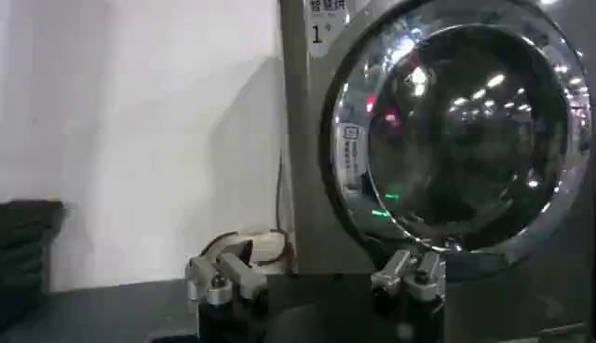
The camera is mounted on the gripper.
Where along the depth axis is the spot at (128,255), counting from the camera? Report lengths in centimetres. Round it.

about 107cm

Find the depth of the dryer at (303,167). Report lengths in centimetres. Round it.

about 59cm

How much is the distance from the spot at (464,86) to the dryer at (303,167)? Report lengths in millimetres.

about 388mm

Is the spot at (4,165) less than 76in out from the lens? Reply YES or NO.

YES

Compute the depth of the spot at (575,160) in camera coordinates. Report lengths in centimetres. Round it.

about 60cm

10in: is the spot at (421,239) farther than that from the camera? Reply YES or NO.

YES

